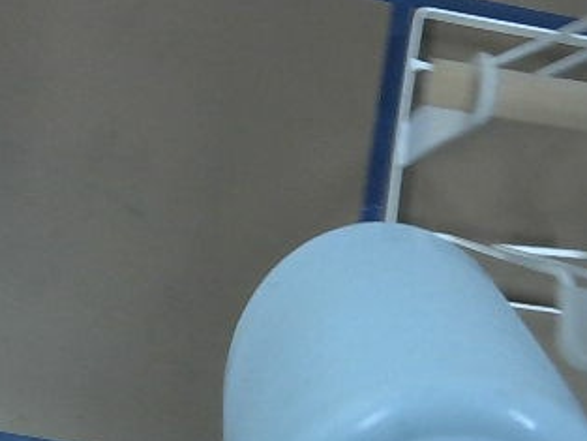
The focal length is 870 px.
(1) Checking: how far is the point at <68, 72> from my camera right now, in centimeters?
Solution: 40.9 cm
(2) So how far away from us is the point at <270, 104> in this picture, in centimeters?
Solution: 40.9 cm
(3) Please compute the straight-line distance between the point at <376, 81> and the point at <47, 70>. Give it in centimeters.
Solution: 15.2 cm
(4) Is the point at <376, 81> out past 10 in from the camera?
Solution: yes
